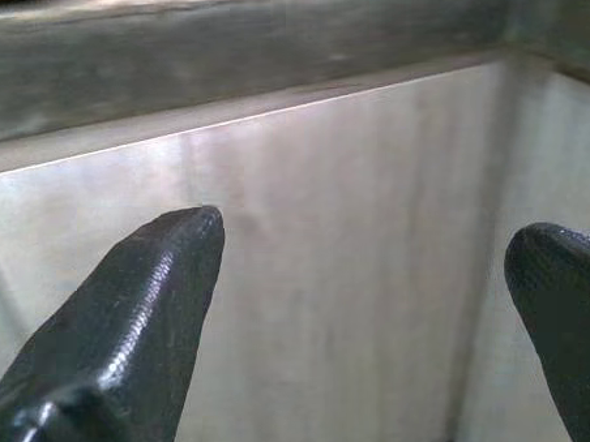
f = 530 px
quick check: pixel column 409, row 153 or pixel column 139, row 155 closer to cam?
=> pixel column 139, row 155
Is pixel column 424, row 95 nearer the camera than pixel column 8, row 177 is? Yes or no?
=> no
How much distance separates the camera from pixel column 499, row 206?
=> 60.5 cm
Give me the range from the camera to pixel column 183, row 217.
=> 9.8 cm
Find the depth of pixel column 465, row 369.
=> 80.0 cm
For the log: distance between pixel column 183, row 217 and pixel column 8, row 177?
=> 32.9 cm
